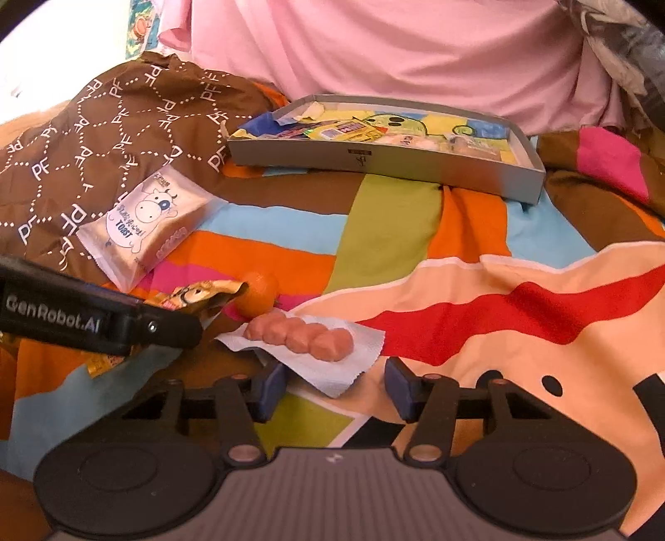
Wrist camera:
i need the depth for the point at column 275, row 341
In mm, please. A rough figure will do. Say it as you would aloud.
One hundred forty-eight millimetres
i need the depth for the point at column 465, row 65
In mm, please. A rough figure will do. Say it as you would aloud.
Three hundred seventy-seven millimetres
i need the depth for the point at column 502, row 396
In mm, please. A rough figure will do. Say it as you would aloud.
Seventy-seven millimetres
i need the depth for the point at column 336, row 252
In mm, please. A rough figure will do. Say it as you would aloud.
Two hundred forty-nine millimetres
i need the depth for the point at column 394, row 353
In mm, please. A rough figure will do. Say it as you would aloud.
One hundred seventy-seven millimetres
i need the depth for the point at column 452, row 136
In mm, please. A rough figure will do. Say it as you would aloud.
Three hundred sixty-seven millimetres
